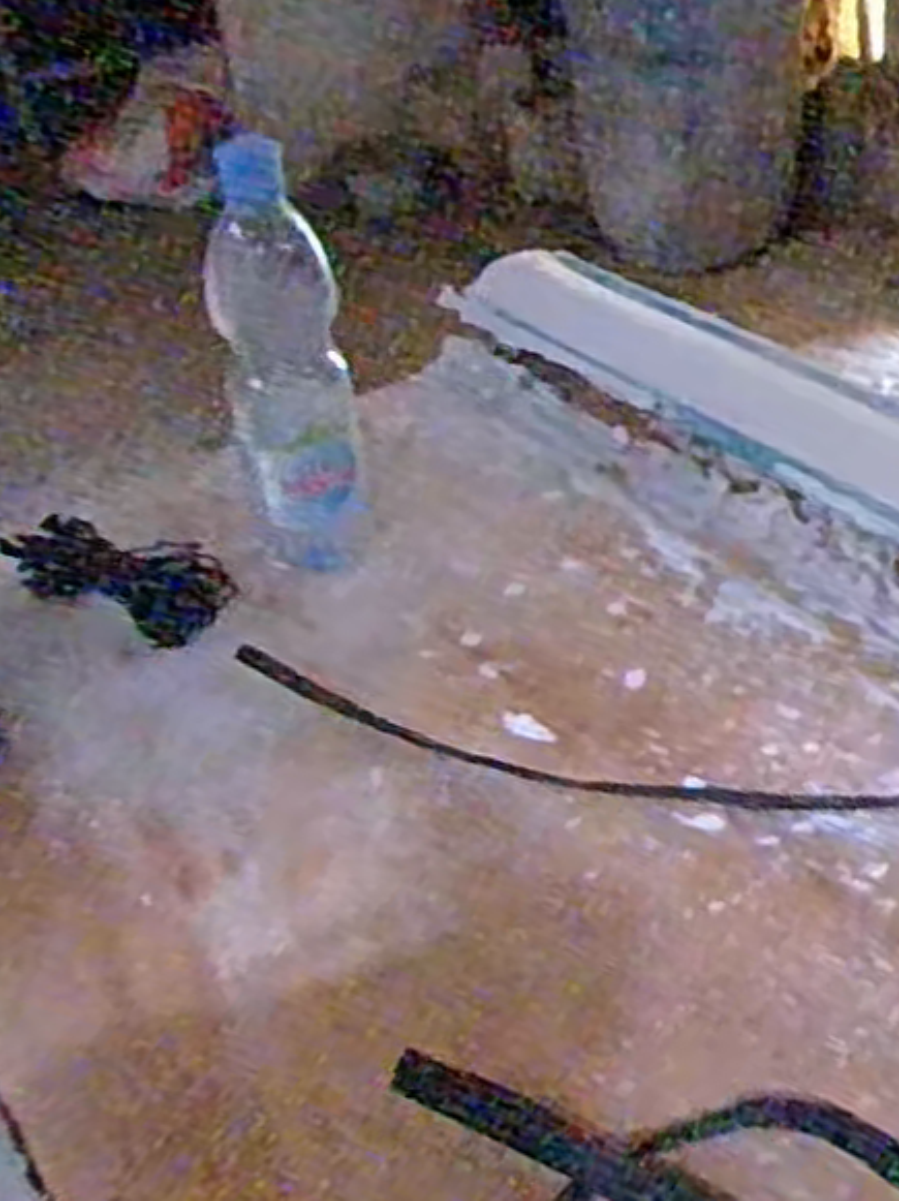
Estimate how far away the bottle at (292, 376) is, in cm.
78.6
